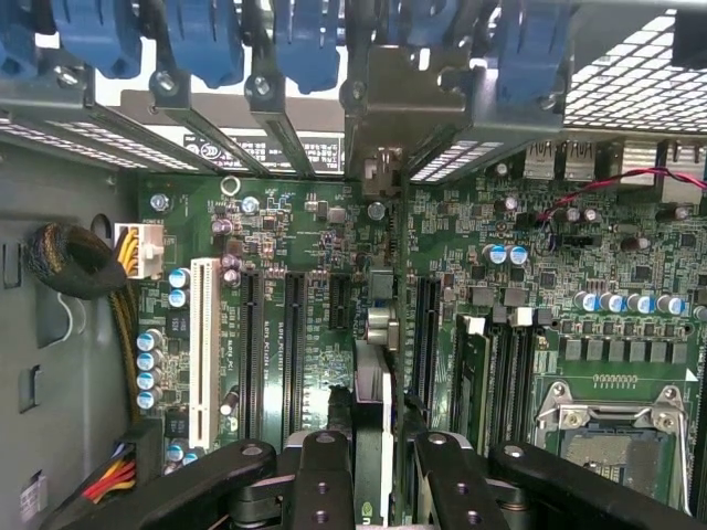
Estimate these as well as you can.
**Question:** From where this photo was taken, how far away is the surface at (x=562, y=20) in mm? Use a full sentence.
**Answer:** Seen from the camera, the surface at (x=562, y=20) lies at a depth of 75 mm.

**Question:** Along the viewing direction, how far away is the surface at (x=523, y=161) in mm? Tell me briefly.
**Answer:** The surface at (x=523, y=161) is at a depth of 187 mm.

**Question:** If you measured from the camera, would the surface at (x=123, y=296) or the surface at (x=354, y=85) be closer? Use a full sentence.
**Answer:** Comparing the surface at (x=123, y=296) with the surface at (x=354, y=85), the nearer to the camera is the surface at (x=354, y=85).

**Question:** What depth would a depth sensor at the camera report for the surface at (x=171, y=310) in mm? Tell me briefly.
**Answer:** The surface at (x=171, y=310) is at a depth of 202 mm.

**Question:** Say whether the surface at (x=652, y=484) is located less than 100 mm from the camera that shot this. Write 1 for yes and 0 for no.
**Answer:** 0

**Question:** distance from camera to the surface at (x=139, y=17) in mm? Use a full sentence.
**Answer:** Measured from the camera, the surface at (x=139, y=17) is 83 mm away.

